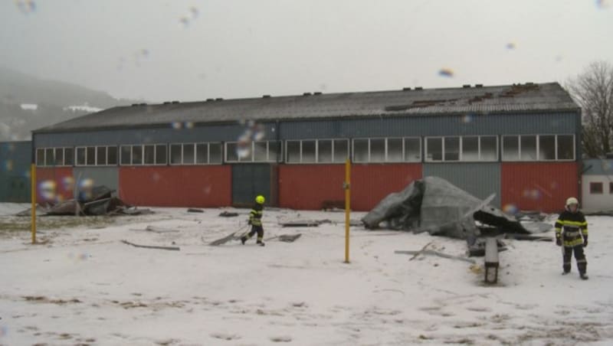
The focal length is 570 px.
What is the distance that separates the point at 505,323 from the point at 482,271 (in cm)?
409

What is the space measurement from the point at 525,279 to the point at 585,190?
65.5ft

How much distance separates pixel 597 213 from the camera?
25.6 meters

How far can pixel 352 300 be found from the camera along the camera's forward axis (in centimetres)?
888

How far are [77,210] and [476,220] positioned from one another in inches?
761

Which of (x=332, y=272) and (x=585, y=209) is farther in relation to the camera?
(x=585, y=209)

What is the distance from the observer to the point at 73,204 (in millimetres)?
28734

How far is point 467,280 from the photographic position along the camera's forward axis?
34.6ft

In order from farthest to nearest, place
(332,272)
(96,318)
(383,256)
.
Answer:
1. (383,256)
2. (332,272)
3. (96,318)

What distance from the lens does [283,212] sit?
30.3m

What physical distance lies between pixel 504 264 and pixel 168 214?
66.9 feet

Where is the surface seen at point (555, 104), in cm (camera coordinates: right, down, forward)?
(1258, -346, 2895)

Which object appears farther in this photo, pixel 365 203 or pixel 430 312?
pixel 365 203

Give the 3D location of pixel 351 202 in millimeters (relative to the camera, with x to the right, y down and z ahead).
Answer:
(2479, 1631, 31734)

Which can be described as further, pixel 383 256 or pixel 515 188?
pixel 515 188

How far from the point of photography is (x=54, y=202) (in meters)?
38.4

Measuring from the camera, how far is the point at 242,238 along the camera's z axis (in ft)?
50.3

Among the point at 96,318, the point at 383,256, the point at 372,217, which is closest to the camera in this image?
the point at 96,318

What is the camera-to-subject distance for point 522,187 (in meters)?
28.5

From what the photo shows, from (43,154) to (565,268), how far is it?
38.4 meters

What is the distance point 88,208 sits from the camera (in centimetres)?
2869

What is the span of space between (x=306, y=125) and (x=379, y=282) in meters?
23.3

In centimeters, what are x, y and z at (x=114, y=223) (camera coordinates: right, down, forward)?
(-775, 206, 2317)
